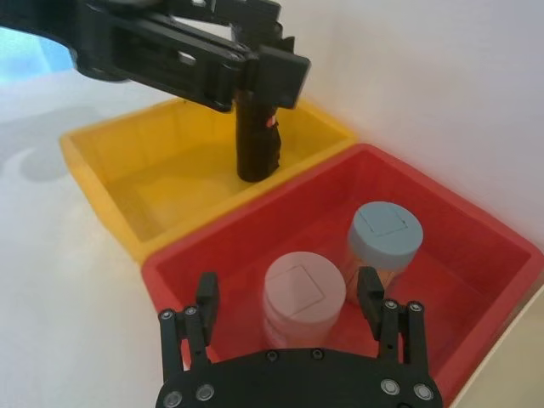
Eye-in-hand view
The blue-lidded jar at [384, 234] or the pink-lidded jar at [305, 293]: which one is farther away from the camera?
Answer:
The blue-lidded jar is more distant.
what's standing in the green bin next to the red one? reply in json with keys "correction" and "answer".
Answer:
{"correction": "the bin next to the red one is yellow, not green", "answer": "a dark, upright cylindrical object"}
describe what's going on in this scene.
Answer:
a black gripper is reaching over a red bin that holds a jar with a pink lid and another with a blue lid. beside it is a yellow bin with a dark cylinder standing in it, and another black mechanical arm or gripper hangs above. the bins sit on a pale surface next to a plain light wall.
How far away does point [283, 185] sit from the point where this was shot?
Answer:
Point [283, 185] sits about 28.6 centimetres away.
Using depth, how far is the pink-lidded jar at [305, 293] from the blue-lidded jar at [384, 234]?
Answer:
Looks like 7.6 centimetres.
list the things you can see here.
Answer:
two bins, two lidded jars, a dark cylindrical object, black gripper parts, and a pale table by a wall.
Where along the depth axis is point [27, 240], counting from the camera?
Answer:
I'd say 31.8 centimetres.
